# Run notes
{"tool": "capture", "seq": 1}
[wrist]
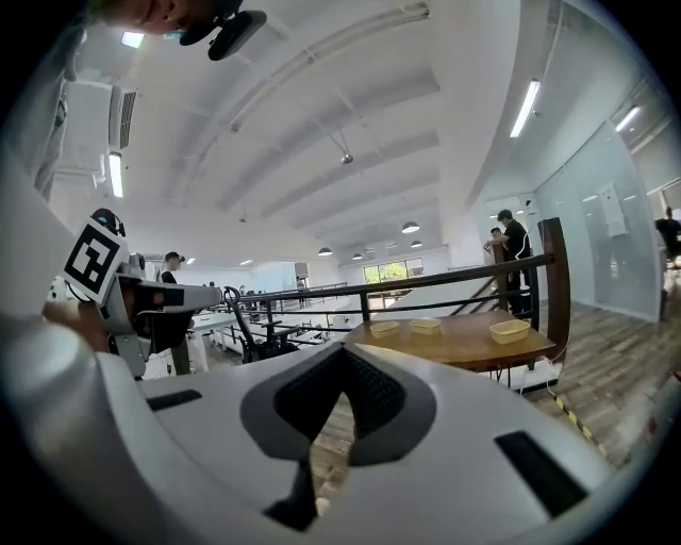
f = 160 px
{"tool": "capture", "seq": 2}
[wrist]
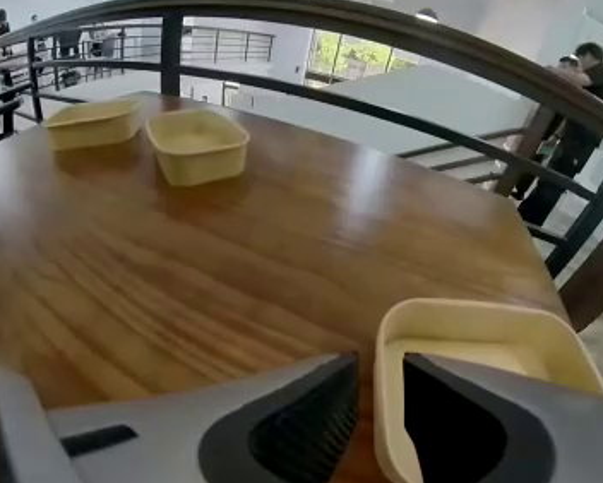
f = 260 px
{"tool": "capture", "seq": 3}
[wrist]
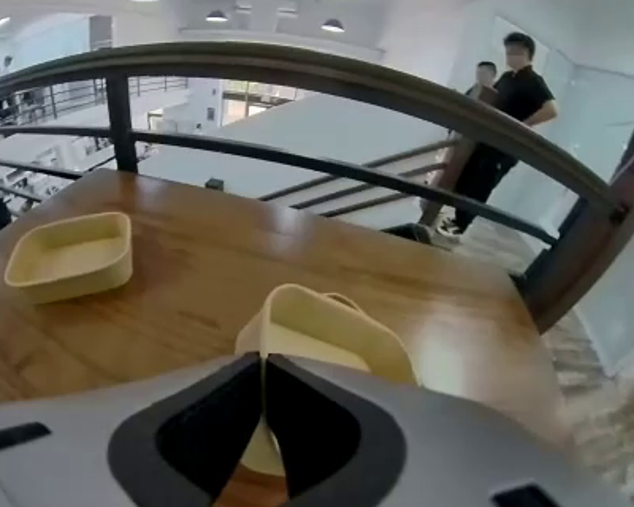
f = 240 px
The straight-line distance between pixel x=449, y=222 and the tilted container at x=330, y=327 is 248 centimeters.
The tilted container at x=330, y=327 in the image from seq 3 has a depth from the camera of 18 centimeters.
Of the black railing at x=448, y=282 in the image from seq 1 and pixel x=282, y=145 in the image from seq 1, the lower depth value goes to the black railing at x=448, y=282 in the image from seq 1.
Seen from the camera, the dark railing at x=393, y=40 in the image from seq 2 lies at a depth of 45 centimeters.
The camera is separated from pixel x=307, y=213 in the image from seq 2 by 30 centimeters.
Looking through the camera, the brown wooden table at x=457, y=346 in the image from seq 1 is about 55 centimeters away.
